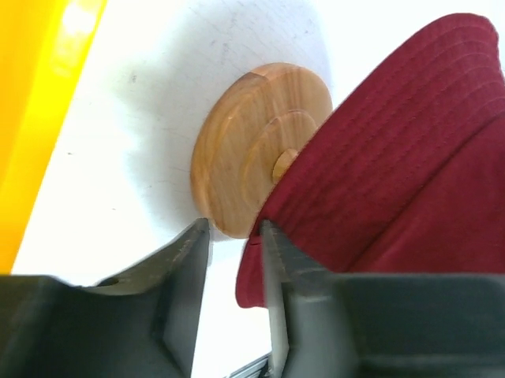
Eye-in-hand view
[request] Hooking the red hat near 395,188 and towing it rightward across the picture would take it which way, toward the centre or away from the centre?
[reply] away from the centre
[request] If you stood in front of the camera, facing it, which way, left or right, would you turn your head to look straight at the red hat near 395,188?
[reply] left
